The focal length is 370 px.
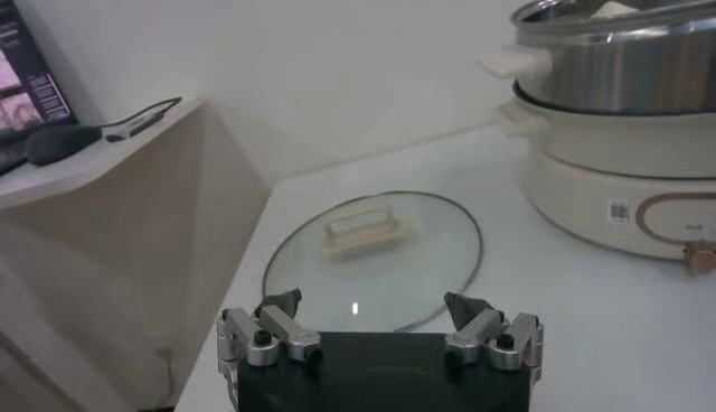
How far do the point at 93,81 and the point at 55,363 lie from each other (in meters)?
0.693

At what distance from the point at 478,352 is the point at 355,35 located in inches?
23.70

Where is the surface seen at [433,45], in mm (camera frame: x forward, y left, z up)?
(634, -127, 280)

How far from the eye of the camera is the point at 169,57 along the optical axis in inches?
25.83

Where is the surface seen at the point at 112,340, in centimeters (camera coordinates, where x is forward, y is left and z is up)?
(103.0, 69.9, -37.6)

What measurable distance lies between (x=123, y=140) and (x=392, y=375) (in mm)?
507

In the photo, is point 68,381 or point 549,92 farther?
point 68,381

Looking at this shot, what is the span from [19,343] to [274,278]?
2.565 ft

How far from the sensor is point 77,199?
803mm

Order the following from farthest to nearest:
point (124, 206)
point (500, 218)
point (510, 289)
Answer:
1. point (124, 206)
2. point (500, 218)
3. point (510, 289)

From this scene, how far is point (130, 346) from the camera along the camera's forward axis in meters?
1.042

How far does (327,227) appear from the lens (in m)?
0.461

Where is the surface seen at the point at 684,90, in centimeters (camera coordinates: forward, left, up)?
(25.6, -22.7, 8.2)

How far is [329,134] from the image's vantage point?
0.722 meters

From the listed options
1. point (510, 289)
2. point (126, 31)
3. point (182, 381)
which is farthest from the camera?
point (182, 381)

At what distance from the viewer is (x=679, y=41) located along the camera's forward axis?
0.243 m

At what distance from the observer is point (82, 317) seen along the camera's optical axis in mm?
985

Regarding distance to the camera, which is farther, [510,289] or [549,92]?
[510,289]

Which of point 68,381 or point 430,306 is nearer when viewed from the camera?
point 430,306

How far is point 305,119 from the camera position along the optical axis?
706mm

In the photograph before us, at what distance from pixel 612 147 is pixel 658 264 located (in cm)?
12.6

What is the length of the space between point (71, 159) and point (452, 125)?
24.06 inches

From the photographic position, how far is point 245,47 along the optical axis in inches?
25.40
